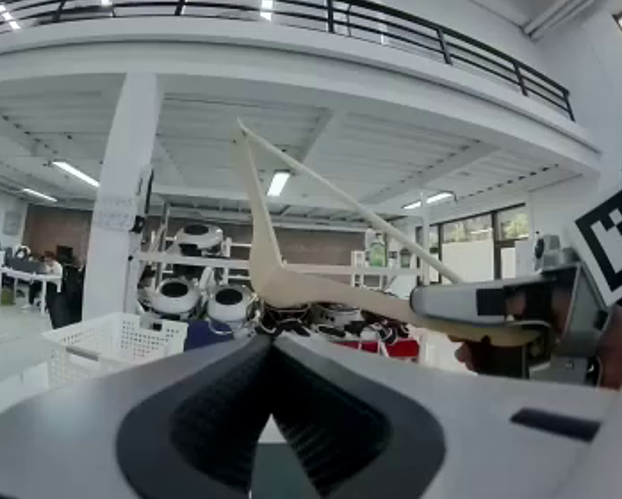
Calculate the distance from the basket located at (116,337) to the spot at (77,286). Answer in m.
2.31
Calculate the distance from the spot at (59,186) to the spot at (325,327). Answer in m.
5.91
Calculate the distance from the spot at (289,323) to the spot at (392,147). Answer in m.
2.52
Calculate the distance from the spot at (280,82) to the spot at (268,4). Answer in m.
1.09
